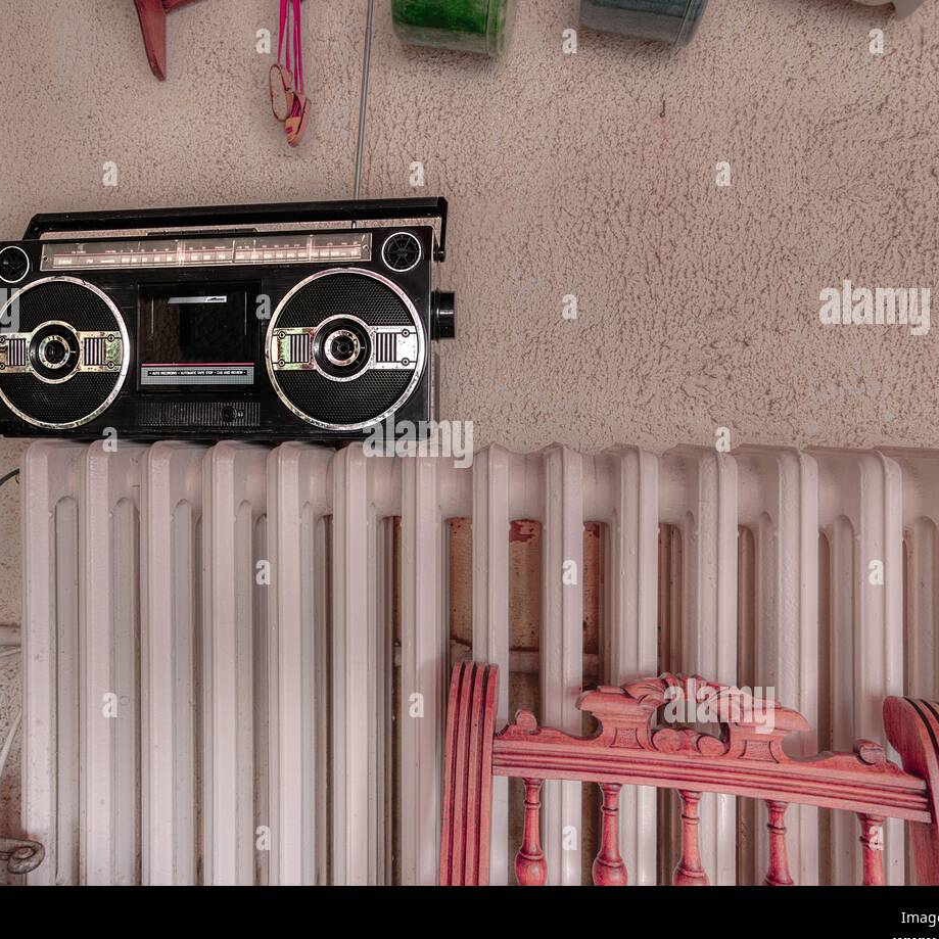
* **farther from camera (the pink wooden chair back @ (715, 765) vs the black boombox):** The black boombox
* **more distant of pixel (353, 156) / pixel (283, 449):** Pixel (353, 156)
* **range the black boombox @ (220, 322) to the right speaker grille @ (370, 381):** 6 inches
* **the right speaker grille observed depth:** 27 inches
